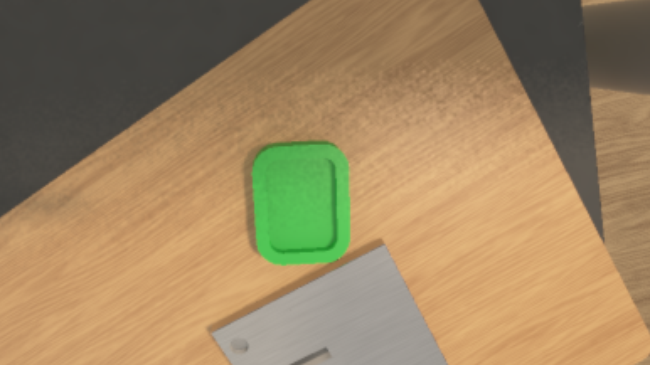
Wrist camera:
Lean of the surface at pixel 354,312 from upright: 90°
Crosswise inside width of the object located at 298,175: 4.6 cm
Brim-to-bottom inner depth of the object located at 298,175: 0.8 cm
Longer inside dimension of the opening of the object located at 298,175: 6.5 cm
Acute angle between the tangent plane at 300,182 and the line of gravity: 90°
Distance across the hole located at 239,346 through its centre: 1.4 cm
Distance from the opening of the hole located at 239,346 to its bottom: 0.6 cm
